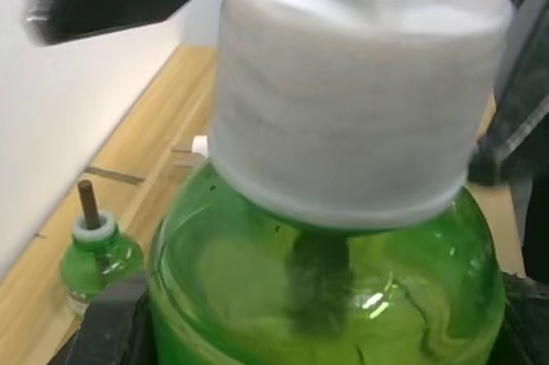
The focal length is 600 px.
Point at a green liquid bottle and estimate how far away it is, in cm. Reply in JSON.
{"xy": [324, 355], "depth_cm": 6.1}
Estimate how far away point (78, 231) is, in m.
0.280
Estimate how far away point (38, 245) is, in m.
0.355
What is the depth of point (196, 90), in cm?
49.3
